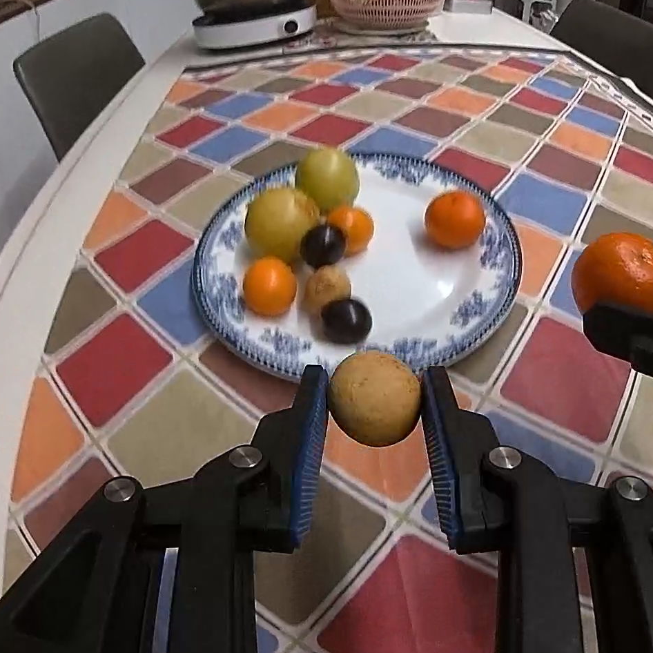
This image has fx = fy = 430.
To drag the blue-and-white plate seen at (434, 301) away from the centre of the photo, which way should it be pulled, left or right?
right
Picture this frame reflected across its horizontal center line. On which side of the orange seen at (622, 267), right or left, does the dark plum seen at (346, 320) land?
left
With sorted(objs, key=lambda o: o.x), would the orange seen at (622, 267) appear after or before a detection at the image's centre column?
after
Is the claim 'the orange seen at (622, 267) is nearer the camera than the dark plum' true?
yes
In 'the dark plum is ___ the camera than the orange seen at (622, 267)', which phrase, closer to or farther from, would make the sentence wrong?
closer to
